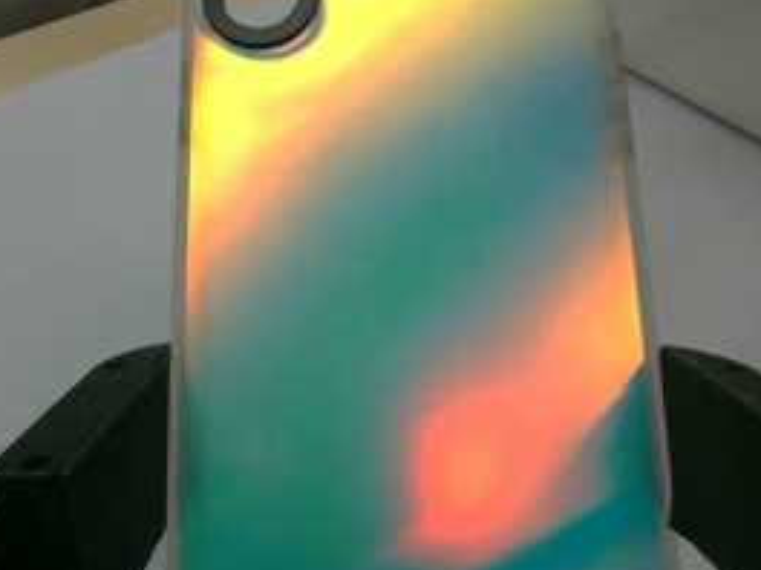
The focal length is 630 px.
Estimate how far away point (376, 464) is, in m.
0.079
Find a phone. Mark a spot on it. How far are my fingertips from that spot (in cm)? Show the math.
Where the fingertips would meet: at (416, 378), depth ~ 11.4 cm
Phone: at (419, 534), depth ~ 7.9 cm
Ahead = object depth - fingertip depth = 7.9 - 11.4 = -3.5 cm
Right of the fingertips ~ -0.3 cm
Down from the fingertips ~ 1.7 cm
Total distance = sqrt(ahead**2 + right**2 + down**2) = sqrt((-3.5)**2 + (-0.3)**2 + 1.7**2) = 3.9 cm
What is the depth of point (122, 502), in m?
0.073
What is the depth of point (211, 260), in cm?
8.3
